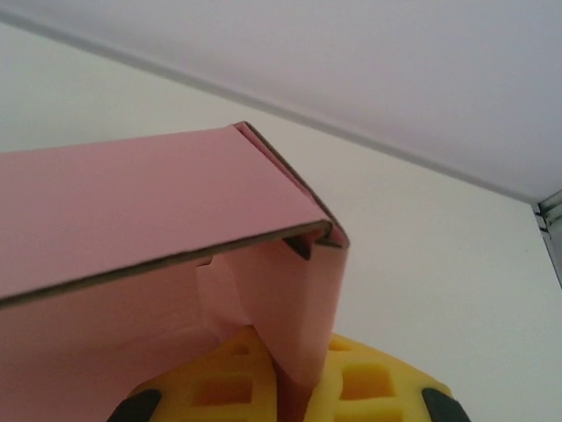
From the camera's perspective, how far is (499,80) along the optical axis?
1.353 feet

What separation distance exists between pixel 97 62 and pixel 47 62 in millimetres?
48

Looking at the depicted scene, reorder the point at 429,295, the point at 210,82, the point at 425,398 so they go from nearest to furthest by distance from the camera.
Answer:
the point at 425,398 → the point at 429,295 → the point at 210,82

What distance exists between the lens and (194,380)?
0.07 metres

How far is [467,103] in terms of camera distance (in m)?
0.44

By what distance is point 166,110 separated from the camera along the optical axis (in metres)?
0.39

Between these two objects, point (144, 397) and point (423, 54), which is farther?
point (423, 54)

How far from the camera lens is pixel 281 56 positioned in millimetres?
419

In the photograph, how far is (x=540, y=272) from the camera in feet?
1.49

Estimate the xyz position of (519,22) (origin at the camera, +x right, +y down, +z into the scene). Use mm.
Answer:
(242, -191, 358)

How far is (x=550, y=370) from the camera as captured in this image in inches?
14.76

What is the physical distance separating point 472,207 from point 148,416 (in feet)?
1.66

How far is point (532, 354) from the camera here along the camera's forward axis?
37.8cm

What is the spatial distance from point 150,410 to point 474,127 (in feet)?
1.71

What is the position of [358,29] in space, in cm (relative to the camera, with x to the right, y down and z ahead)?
(8.4, -19.6, 38.4)

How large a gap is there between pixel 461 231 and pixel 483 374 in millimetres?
169

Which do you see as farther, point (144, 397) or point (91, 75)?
point (91, 75)
